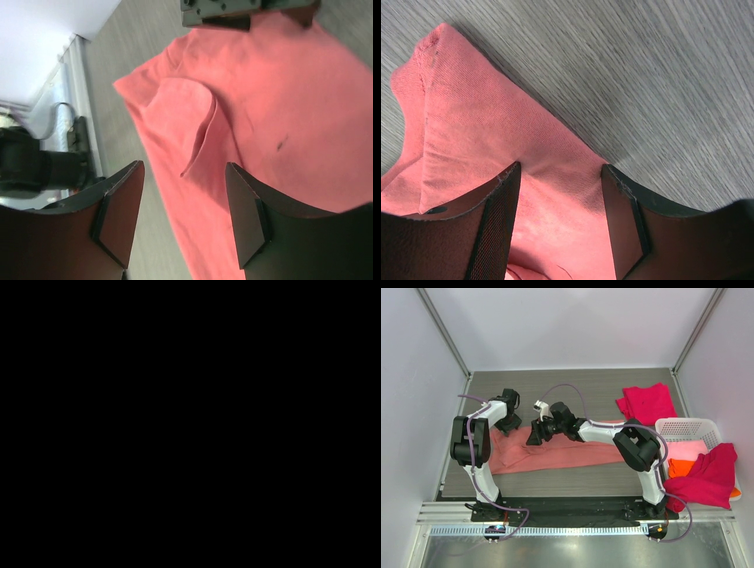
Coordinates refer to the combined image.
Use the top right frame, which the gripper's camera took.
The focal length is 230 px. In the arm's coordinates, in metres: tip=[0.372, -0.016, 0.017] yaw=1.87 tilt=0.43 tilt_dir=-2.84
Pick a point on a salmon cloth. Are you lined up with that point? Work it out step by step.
Salmon cloth: at (468, 140)
Spot straight below the gripper: (563, 168)
Gap right in the image ≈ -0.059 m
Gap up in the image ≈ 0.019 m
Image right, in the arm's axes = (cos(yaw), sin(yaw)) = (cos(1.87), sin(1.87)) = (-0.295, 0.956)
Image up, in the arm's axes = (-sin(yaw), cos(yaw)) = (-0.956, -0.295)
Move = gap right × image right + gap up × image up = -0.059 × (-0.295, 0.956) + 0.019 × (-0.956, -0.295) = (-0.001, -0.062) m
Target = tip + move = (0.372, -0.016) + (-0.001, -0.062) = (0.371, -0.078) m
Distance to move = √((-0.001)² + (-0.062)²) = 0.062 m
Lined up (within 0.02 m)? 0.062 ≥ 0.02, so no
